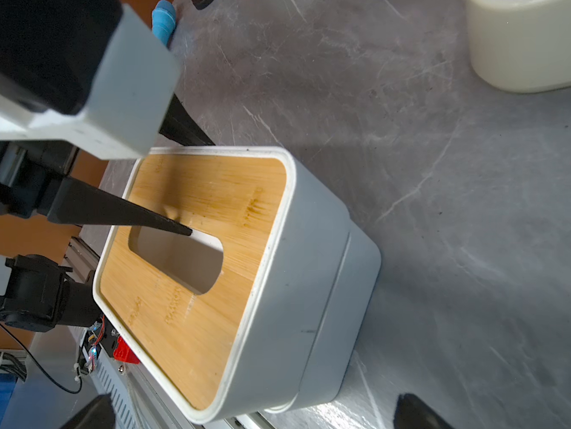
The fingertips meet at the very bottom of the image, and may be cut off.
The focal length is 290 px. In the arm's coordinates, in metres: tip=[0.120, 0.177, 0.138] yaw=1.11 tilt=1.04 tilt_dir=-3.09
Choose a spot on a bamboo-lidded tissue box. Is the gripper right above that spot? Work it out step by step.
Bamboo-lidded tissue box: pixel (236, 305)
Going straight down, the gripper lands at: (385, 392)
Error right in the picture ≈ -0.024 m
Error up in the picture ≈ 0.038 m
Picture right, in the arm's axes = (cos(yaw), sin(yaw)) = (cos(1.11), sin(1.11)) = (0.445, 0.896)
Picture up, in the arm's axes = (-sin(yaw), cos(yaw)) = (-0.896, 0.445)
Move = error right × picture right + error up × picture up = -0.024 × (0.445, 0.896) + 0.038 × (-0.896, 0.445) = (-0.045, -0.005) m
Goal = tip + move = (0.120, 0.177) + (-0.045, -0.005) = (0.075, 0.172) m
Length of the move = √((-0.045)² + (-0.005)²) = 0.045 m
Lined up (within 0.02 m)? 0.045 ≥ 0.02, so no
